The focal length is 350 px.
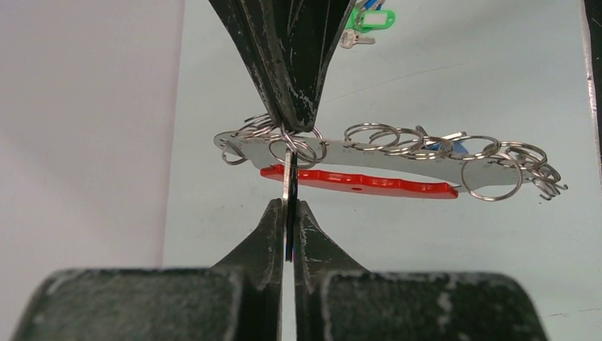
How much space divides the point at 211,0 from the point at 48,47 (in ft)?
2.12

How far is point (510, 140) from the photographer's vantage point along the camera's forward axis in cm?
34.0

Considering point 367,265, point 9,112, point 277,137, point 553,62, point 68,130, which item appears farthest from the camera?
point 68,130

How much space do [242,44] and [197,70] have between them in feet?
2.12

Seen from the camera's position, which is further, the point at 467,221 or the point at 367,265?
the point at 367,265

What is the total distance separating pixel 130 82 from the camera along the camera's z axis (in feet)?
2.28

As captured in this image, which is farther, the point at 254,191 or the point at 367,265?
the point at 254,191

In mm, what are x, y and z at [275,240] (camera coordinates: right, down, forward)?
(-7, 20, 98)

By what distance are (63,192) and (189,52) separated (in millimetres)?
379

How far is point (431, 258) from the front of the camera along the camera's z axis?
0.37 metres

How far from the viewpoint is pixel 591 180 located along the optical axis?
0.962 feet

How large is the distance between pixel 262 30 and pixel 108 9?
72.3 centimetres

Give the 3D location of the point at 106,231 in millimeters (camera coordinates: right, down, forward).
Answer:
(-365, 114, 639)

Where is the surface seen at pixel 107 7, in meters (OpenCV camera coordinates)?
(-0.387, -0.326, 0.673)

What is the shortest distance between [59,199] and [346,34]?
547mm

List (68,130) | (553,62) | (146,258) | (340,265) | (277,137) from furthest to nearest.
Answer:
1. (146,258)
2. (68,130)
3. (553,62)
4. (277,137)
5. (340,265)

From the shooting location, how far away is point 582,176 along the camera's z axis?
0.976ft

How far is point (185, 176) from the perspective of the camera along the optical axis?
0.69 metres

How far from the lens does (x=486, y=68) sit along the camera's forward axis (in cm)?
35.7

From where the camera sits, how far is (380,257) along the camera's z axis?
15.95 inches

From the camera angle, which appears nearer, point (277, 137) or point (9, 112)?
point (277, 137)

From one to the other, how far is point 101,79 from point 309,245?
709 mm

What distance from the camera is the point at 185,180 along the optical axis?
692 mm
